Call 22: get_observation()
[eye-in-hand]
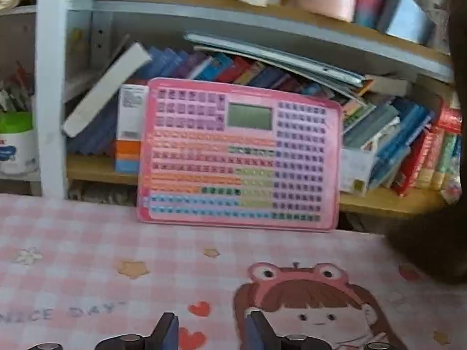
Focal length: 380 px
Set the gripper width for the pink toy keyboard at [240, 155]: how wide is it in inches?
8.5

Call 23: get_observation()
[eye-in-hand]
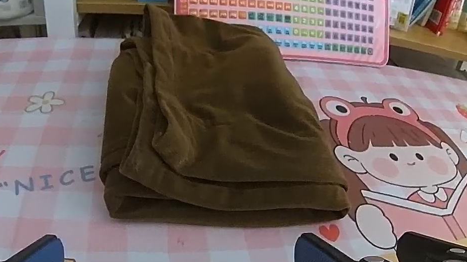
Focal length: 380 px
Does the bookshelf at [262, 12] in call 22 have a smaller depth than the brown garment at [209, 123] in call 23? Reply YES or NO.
NO

